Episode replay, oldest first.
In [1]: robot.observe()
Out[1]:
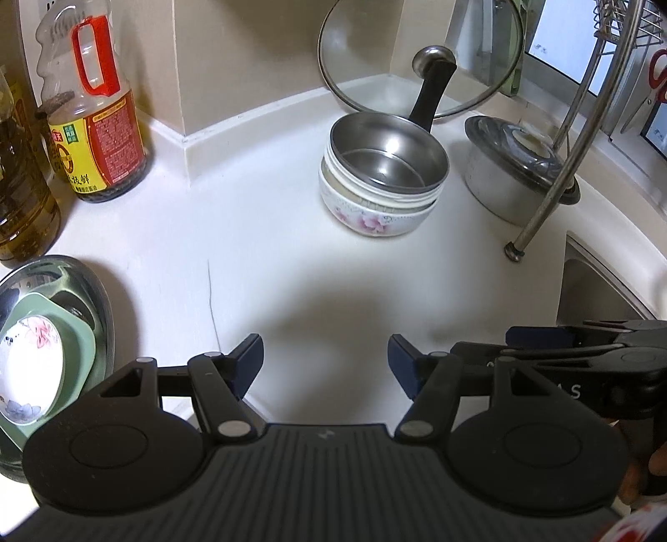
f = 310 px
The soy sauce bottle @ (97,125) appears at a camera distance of 23.9 centimeters.
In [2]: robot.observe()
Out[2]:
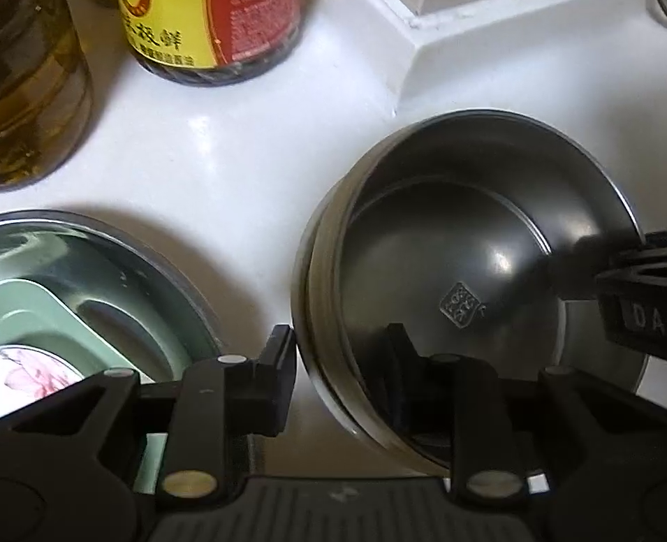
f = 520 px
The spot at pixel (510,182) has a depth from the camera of 17.1 centimeters.
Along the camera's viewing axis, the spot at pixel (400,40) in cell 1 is 50.2 centimeters out.
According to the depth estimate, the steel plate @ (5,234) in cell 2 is 21.1 centimeters from the camera.
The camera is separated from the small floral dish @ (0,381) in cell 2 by 20.1 centimeters.
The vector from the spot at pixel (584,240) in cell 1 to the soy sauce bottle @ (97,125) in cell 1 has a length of 72.4 centimeters.
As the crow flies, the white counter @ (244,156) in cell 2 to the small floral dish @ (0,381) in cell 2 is 17.4 centimeters.
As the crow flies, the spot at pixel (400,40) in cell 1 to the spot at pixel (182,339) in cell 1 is 64.3 centimeters.
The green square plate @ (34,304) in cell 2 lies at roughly 22.0 centimeters from the camera.
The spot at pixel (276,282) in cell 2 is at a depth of 25.3 centimeters.
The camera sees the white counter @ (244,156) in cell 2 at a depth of 27.8 centimeters.
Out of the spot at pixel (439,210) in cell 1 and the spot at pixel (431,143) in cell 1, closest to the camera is the spot at pixel (431,143) in cell 1.
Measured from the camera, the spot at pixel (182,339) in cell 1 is 22.8 centimeters away.
